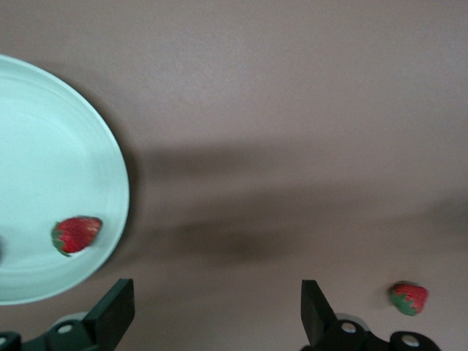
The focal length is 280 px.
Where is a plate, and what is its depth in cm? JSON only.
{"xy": [51, 161], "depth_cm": 23.7}
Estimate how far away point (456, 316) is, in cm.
34.0
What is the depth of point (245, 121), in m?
0.257
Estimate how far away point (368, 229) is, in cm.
29.8
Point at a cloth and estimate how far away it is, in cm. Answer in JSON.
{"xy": [292, 146], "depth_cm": 26.8}
